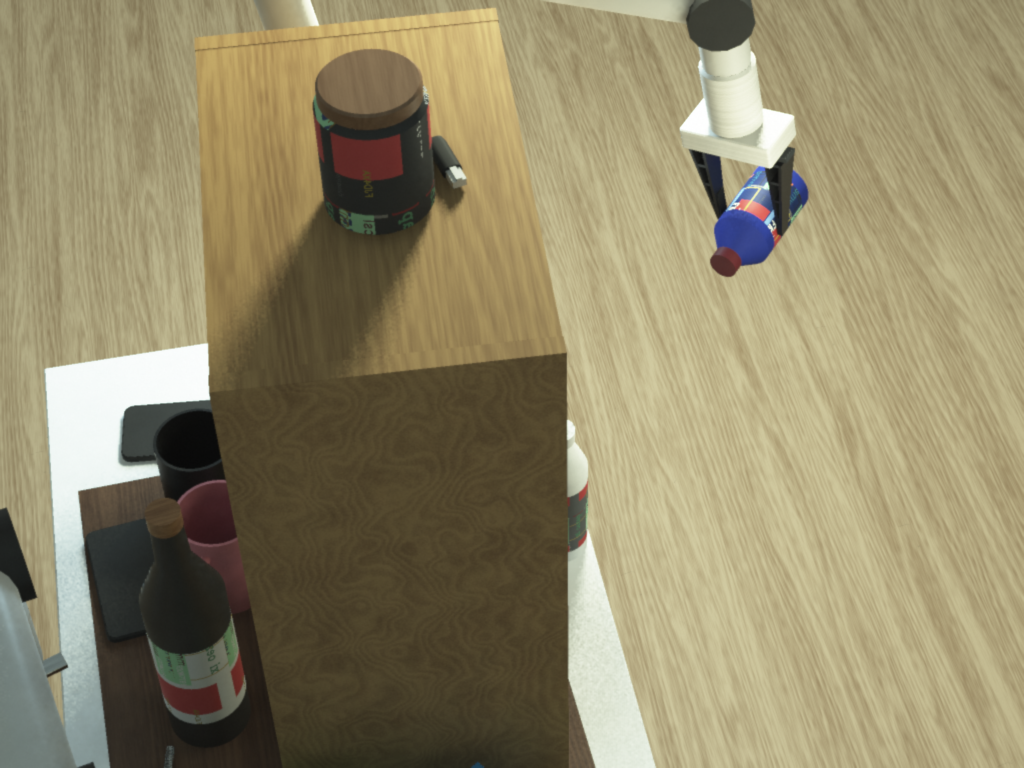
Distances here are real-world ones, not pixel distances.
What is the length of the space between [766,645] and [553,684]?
1025 millimetres

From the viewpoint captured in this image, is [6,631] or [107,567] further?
[107,567]

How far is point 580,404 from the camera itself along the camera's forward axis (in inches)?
119.15

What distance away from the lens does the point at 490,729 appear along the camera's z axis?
1788mm

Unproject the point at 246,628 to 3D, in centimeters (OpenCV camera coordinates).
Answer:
(-25.9, 23.8, 197.6)

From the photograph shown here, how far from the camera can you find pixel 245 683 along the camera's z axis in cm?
188.1

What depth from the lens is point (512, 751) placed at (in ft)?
5.967

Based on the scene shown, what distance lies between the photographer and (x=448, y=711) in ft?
5.771

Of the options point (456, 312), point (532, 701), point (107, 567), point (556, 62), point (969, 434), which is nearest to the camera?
point (456, 312)

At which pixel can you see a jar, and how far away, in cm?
(374, 141), 145.9 cm

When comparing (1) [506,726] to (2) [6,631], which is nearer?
(2) [6,631]

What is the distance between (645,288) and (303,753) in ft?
5.053

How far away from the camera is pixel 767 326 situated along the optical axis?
3127mm

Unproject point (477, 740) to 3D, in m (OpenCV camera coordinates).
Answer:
(-0.031, 0.316, 1.798)

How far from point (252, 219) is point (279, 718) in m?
0.451

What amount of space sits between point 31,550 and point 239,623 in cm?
97.4

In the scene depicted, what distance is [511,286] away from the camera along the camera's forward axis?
1.493 m

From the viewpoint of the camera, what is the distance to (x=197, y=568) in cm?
174.0

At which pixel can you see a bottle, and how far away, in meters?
(752, 224), 2.076 meters
